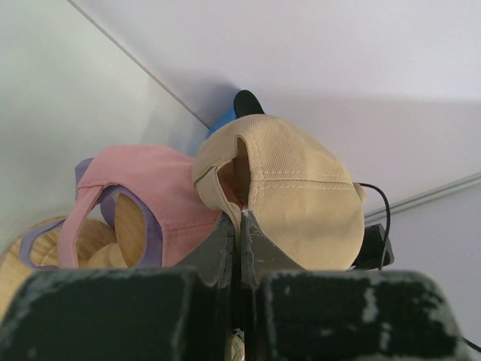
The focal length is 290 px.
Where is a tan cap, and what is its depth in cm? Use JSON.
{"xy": [259, 165], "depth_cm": 15.6}
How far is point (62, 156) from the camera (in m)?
0.404
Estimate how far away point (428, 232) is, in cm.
91.0
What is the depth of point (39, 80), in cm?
42.4
